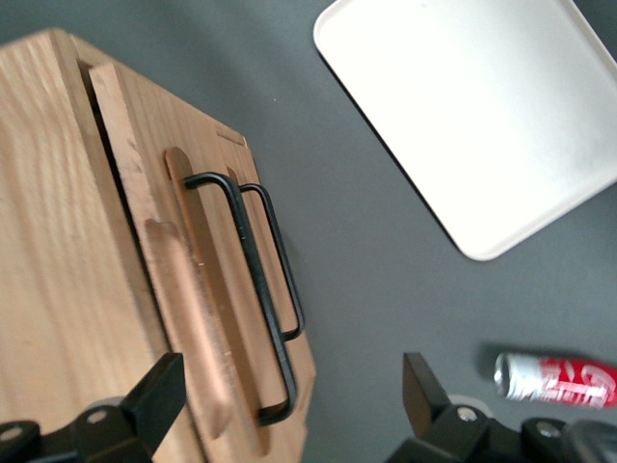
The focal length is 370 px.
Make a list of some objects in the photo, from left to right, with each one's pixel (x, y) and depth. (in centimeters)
- wooden cabinet: [130, 237]; 20.5 cm
- white tray: [501, 115]; 46.7 cm
- red soda can: [574, 382]; 45.2 cm

